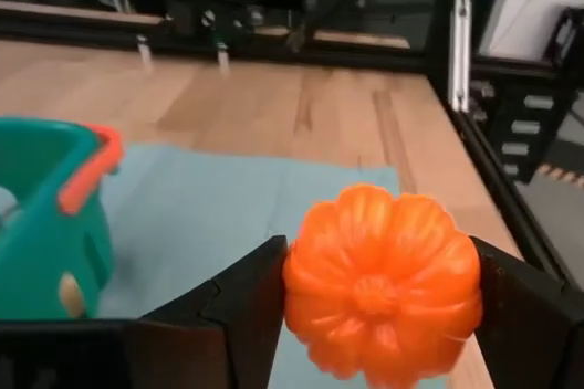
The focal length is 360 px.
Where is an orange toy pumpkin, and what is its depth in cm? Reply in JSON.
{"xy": [382, 266], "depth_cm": 8.5}
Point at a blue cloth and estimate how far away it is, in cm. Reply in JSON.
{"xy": [198, 206], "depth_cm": 28.0}
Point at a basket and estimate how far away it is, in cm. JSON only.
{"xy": [50, 157], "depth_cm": 19.4}
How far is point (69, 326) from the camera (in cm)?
3.4
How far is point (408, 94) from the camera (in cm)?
49.7
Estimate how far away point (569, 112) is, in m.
0.583
